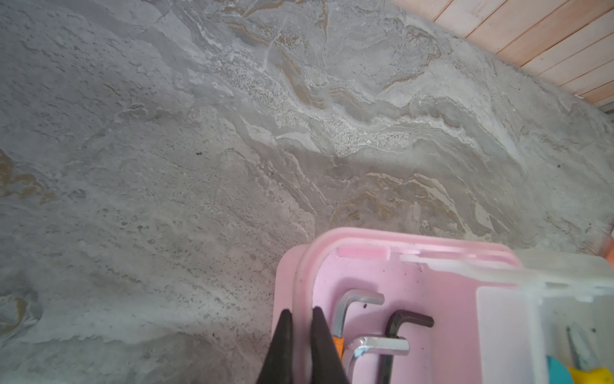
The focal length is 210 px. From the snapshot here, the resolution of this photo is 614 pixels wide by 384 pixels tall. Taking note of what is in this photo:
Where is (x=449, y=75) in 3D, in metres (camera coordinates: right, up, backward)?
(0.180, 0.138, -0.259)

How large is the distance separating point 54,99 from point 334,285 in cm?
20.5

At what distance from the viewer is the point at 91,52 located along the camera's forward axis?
0.445 feet

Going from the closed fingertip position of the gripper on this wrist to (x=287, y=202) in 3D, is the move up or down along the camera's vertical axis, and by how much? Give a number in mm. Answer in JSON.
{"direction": "up", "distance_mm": 48}

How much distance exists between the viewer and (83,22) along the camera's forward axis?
0.137 meters

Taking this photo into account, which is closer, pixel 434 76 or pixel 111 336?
pixel 111 336

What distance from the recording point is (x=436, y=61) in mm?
254

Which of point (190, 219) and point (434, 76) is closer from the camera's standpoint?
point (190, 219)

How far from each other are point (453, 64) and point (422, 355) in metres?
0.300

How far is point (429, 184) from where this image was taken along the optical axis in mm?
219

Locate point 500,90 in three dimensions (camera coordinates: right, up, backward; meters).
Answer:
(0.272, 0.137, -0.292)

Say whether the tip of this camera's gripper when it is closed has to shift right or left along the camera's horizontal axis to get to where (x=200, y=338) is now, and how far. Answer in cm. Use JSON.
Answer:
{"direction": "left", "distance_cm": 6.1}

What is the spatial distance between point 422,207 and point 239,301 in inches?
7.17

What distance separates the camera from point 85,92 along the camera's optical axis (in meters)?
0.131

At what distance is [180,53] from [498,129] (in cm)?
36.2

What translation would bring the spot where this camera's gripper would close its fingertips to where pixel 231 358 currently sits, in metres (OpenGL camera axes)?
(-0.043, -0.044, -0.042)

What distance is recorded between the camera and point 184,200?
141 mm

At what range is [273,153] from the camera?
6.56 inches

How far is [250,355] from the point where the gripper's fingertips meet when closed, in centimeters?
7.1

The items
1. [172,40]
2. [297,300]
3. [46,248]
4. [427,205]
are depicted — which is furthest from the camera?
[427,205]

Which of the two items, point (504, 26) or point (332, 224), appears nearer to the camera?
point (332, 224)

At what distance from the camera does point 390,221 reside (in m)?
0.195

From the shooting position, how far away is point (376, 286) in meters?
0.163

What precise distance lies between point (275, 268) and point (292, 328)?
0.236 ft

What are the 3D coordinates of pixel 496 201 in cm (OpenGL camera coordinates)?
(23.0, -0.3, -25.2)

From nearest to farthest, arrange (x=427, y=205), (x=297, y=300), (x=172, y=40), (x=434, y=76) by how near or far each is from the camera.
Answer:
(x=297, y=300) < (x=172, y=40) < (x=427, y=205) < (x=434, y=76)

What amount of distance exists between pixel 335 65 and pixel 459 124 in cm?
16.4
